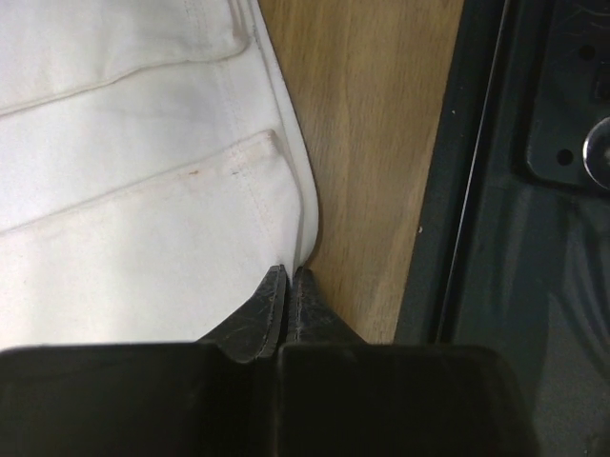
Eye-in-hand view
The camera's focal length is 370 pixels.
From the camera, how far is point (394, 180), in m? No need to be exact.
0.15 meters

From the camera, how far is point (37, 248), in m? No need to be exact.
0.16 meters

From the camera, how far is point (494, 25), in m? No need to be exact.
0.15 meters

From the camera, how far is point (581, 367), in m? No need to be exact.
0.15 meters

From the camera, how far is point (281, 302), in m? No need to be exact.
0.10 meters

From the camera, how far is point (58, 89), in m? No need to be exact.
0.16 meters

